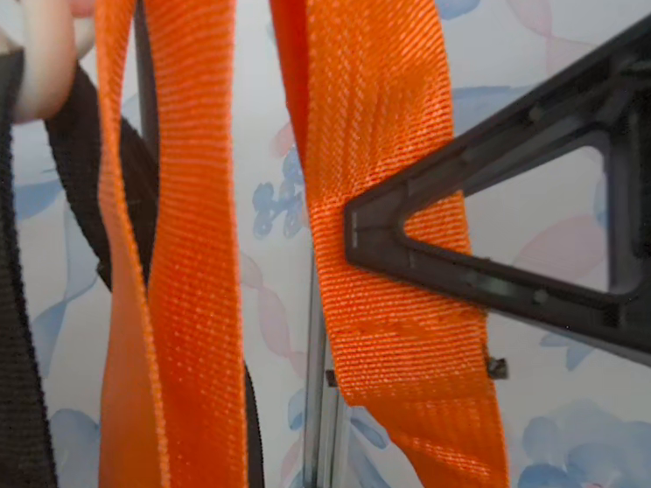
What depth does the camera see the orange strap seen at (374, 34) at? I'd estimate 13.6 cm.
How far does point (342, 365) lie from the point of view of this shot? That's 16.2 cm.
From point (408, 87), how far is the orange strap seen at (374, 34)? approx 1.5 cm
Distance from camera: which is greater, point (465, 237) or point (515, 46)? Point (515, 46) is the more distant one.
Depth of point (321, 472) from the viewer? About 68.2 cm.
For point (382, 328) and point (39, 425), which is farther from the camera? It would be point (382, 328).
